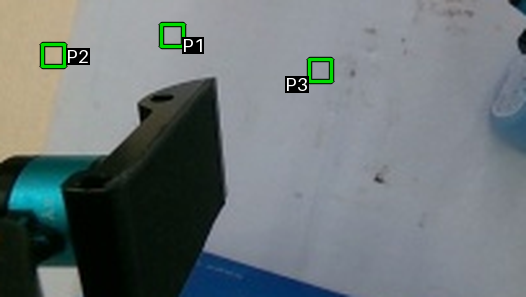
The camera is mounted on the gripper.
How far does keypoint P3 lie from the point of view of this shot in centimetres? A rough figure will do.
Close to 39 cm.

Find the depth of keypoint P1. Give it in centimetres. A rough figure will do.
The depth is 42 cm.

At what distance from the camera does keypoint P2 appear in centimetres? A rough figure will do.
Around 46 cm.

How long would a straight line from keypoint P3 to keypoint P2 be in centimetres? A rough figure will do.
roughly 21 cm

